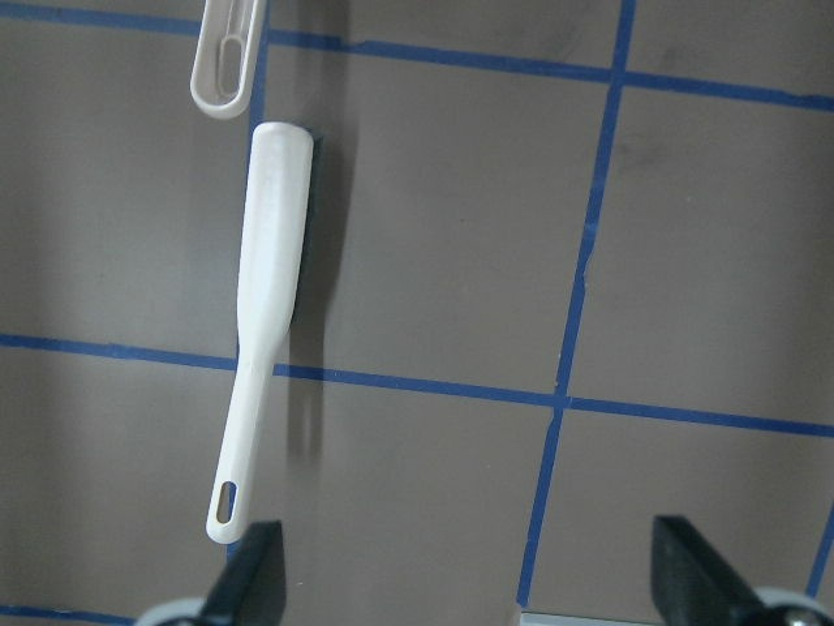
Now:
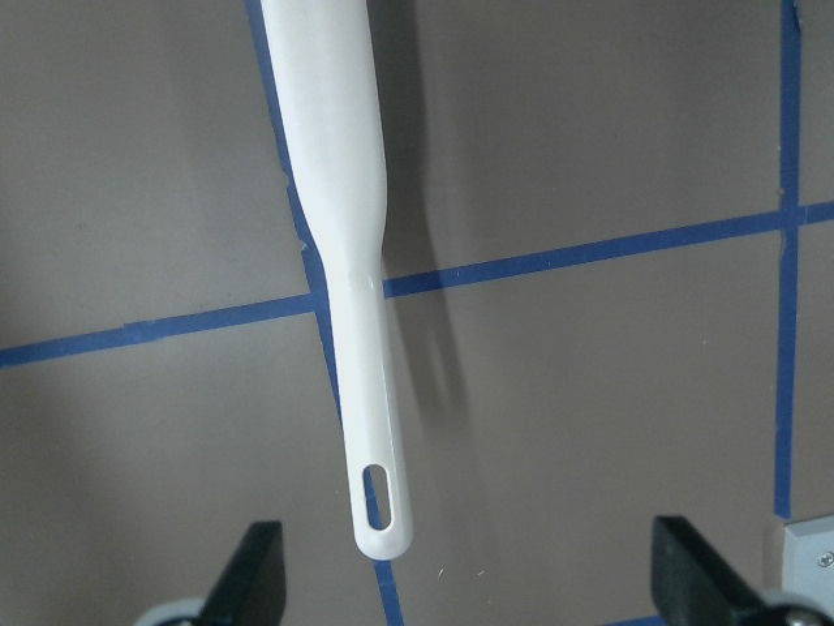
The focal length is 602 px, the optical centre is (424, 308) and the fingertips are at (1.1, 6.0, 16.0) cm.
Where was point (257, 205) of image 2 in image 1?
[218, 295]
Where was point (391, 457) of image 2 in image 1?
[243, 481]
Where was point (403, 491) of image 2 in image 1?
[244, 504]
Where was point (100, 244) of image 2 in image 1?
[111, 289]
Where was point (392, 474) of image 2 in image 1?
[239, 492]
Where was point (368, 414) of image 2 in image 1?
[237, 450]
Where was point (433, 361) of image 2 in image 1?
[304, 426]
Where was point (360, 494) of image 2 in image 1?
[217, 497]
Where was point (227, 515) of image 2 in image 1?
[135, 490]
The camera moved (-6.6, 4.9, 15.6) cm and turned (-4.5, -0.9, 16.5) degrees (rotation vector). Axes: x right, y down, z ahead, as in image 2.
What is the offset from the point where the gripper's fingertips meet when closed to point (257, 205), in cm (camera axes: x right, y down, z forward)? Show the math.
In image 1: (218, 295)
Lens distortion: small
Corrected for the turn = (218, 295) rotated by (4.5, 0.9, -16.5) degrees = (226, 306)
Shift in y = 306 - 205 = 101 px
Pixels from centre = 306 - 308 = -2 px
Depth = (focal length · move down - pixels from centre · move ahead) / shift = (602 · 4.9 - (-2) · 15.6) / 101 = (2949.8 - (-31.2)) / 101 = 2981 / 101 = 29.5 cm
Right of the camera = (x - centre x) · depth / focal length = (257 - 424) · 29.5 / 602 = -8.2 cm
Down from the camera = (y - centre y) · depth / focal length = (205 - 308) · 29.5 / 602 = -5.0 cm
Offset = (right, down, depth) - fingertips = (-8.2, -5.0, 29.5) - (1.1, 6.0, 16.0) = (-9.3, -11.0, 13.5) cm
Would closing now pinch that exact spot? no
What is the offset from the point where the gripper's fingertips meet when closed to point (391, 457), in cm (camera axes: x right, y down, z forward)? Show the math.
In image 1: (243, 481)
Lens distortion: small
Corrected for the turn = (243, 481) rotated by (4.5, 0.9, -16.5) degrees = (305, 472)
Shift in x = 305 - 391 = -86 px
Pixels from centre = 305 - 424 = -119 px
Depth = (focal length · move right - pixels from centre · move ahead) / shift = (602 · (-6.6) - (-119) · 15.6) / (-86) = (-3973.2 - (-1856.4)) / (-86) = -2116.8 / (-86) = 24.6 cm
Right of the camera = (x - centre x) · depth / focal length = (391 - 424) · 24.6 / 602 = -1.3 cm
Down from the camera = (y - centre y) · depth / focal length = (457 - 308) · 24.6 / 602 = 6.1 cm
Offset = (right, down, depth) - fingertips = (-1.3, 6.1, 24.6) - (1.1, 6.0, 16.0) = (-2.4, 0.1, 8.6) cm
Would closing now pinch that exact spot? no
